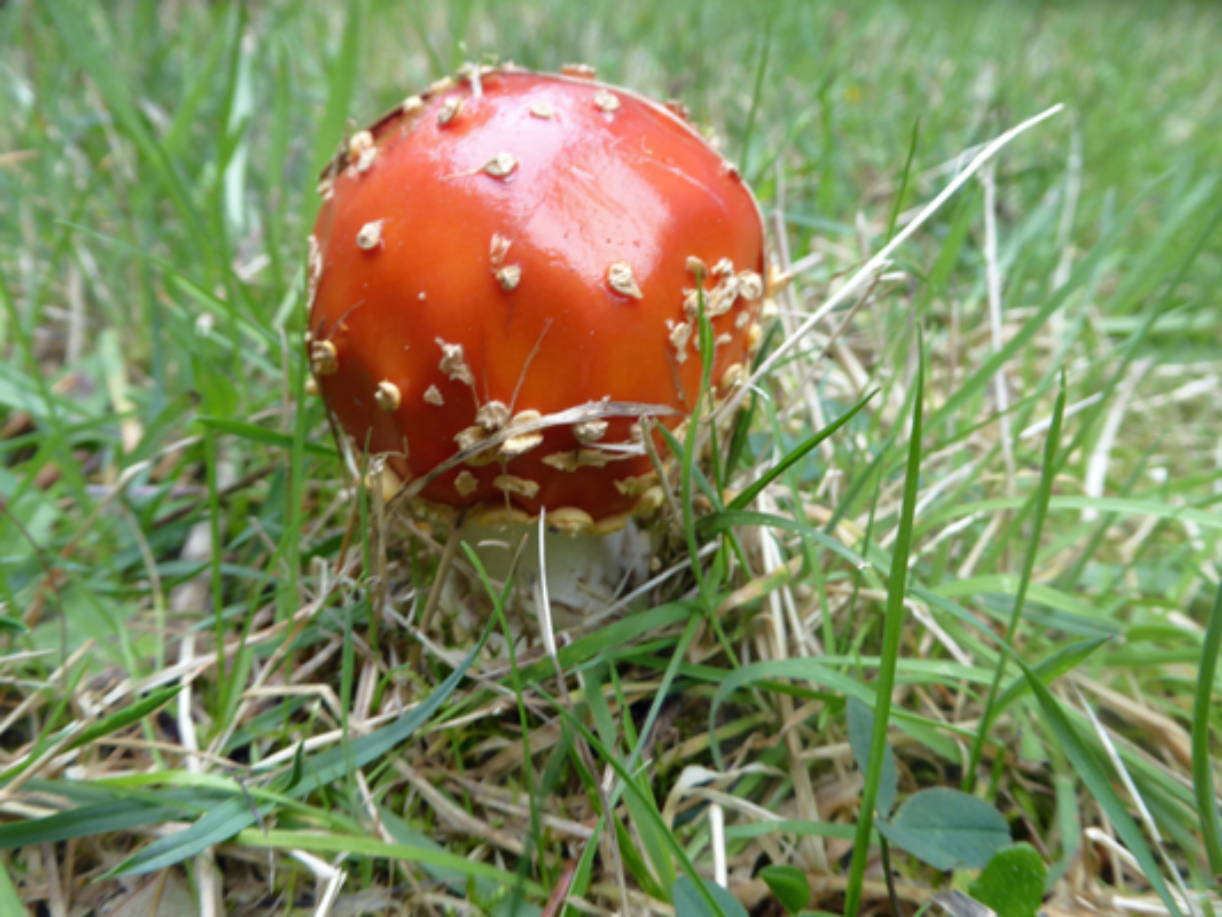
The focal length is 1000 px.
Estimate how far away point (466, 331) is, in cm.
13.7
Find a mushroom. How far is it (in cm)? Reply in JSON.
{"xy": [530, 292], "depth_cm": 13.6}
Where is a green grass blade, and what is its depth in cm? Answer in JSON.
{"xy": [1023, 578], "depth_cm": 13.3}
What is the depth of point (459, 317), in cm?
13.7
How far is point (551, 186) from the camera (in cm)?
13.8
